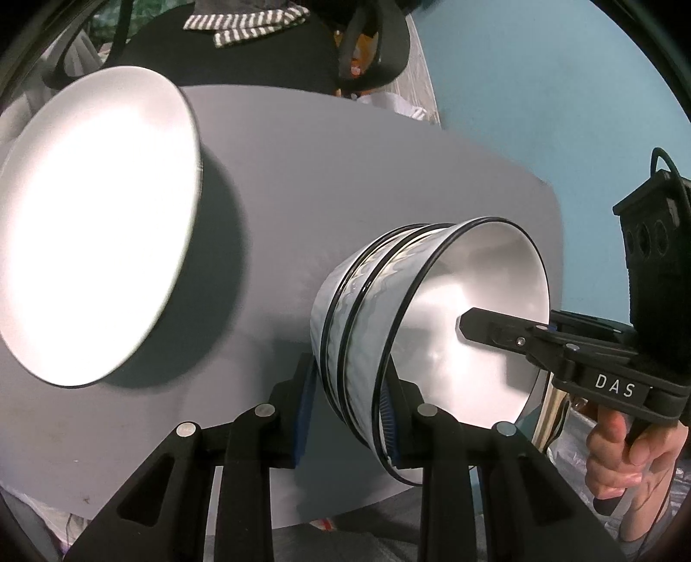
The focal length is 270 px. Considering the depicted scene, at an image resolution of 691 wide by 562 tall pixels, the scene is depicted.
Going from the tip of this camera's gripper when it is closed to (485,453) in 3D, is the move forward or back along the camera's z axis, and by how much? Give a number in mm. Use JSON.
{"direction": "back", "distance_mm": 73}

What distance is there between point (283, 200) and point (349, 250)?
57 mm

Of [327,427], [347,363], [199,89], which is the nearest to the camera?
[347,363]

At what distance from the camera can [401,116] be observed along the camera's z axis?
7.52 inches

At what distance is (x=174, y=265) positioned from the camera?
0.098 m

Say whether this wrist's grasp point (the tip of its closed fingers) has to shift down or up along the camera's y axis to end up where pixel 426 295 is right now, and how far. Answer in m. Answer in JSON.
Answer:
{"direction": "up", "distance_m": 0.032}

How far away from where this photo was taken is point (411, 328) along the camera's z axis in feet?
0.518

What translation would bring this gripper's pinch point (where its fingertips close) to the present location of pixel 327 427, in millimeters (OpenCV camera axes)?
(-13, 72, 57)

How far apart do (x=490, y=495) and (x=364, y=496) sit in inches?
8.98

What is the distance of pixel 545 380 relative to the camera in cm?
35.6

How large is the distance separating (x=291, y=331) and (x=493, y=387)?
133 mm

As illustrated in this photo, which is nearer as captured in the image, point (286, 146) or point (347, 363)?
point (347, 363)

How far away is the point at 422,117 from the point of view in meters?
0.545

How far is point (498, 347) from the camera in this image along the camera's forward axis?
12.5 cm

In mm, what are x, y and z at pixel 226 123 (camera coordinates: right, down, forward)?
(-78, -110, 136)

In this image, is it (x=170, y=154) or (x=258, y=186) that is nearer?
(x=170, y=154)

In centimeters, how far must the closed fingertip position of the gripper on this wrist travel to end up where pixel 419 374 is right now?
5.4

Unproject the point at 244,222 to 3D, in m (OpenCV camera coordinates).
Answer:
(-0.062, -0.042, 0.151)

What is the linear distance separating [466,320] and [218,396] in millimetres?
163

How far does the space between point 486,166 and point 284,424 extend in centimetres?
30.1

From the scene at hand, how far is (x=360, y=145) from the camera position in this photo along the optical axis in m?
0.178

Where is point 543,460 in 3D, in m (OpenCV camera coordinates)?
(0.055, 0.046, 0.046)

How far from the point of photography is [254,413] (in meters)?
0.071

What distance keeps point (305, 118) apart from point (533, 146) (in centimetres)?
44.1

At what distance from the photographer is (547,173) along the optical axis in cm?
33.0

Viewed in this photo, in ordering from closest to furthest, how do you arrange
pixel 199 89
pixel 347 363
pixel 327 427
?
pixel 347 363
pixel 199 89
pixel 327 427

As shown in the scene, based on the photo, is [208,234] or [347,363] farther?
[208,234]
